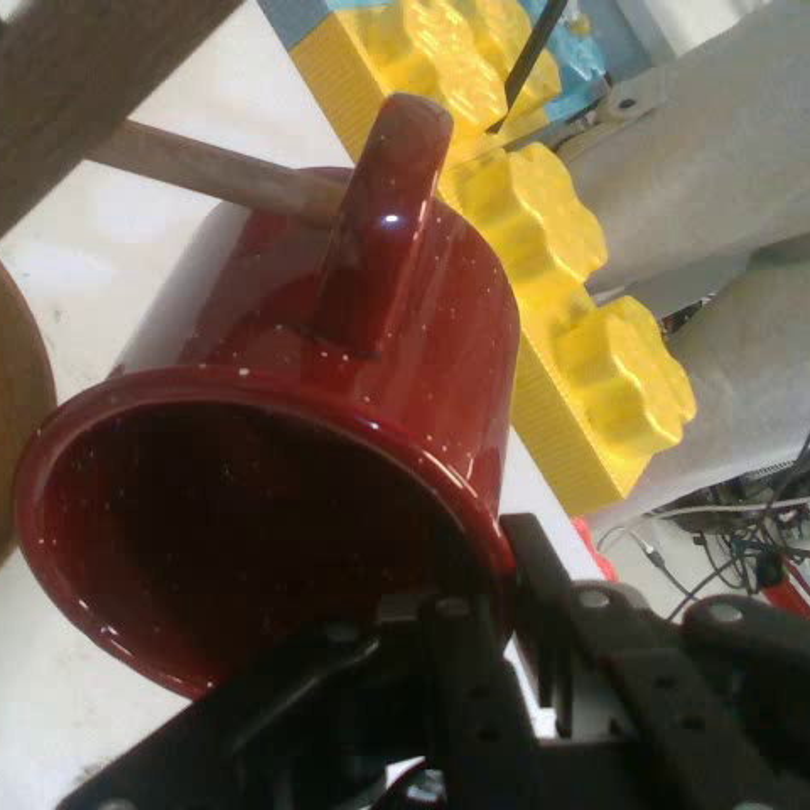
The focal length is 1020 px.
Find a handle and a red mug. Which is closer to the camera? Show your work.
Handle: pixel (392, 186), depth ≈ 15.4 cm
Red mug: pixel (272, 456), depth ≈ 23.5 cm
Comparison: 15.4 < 23.5
Closer: handle
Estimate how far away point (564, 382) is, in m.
0.782
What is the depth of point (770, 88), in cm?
76.2
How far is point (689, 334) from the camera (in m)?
0.936
